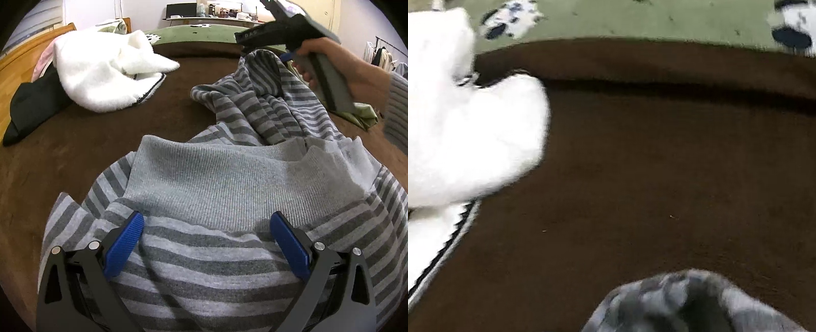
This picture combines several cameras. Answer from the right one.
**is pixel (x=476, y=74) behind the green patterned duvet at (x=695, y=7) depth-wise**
yep

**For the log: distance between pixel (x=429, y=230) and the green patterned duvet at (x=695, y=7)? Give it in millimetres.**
Straight line: 333 mm.

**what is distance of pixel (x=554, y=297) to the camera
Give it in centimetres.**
21.7 cm from the camera.

